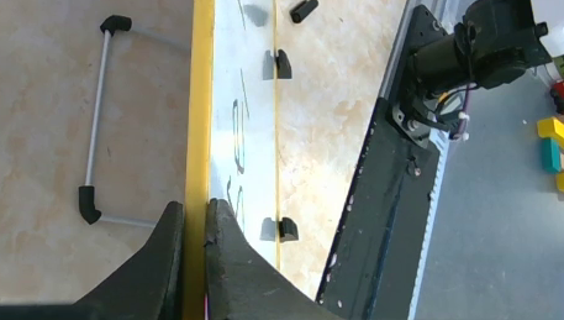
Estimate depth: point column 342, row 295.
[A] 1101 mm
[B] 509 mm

B

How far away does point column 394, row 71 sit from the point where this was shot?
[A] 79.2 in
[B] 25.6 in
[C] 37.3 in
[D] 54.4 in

B

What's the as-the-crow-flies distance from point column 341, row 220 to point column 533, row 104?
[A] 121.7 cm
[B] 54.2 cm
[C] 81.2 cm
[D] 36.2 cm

B

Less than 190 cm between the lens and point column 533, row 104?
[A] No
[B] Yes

B

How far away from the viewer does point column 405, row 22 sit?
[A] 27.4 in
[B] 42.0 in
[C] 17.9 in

A

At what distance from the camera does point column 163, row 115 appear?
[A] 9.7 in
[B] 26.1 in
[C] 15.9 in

C

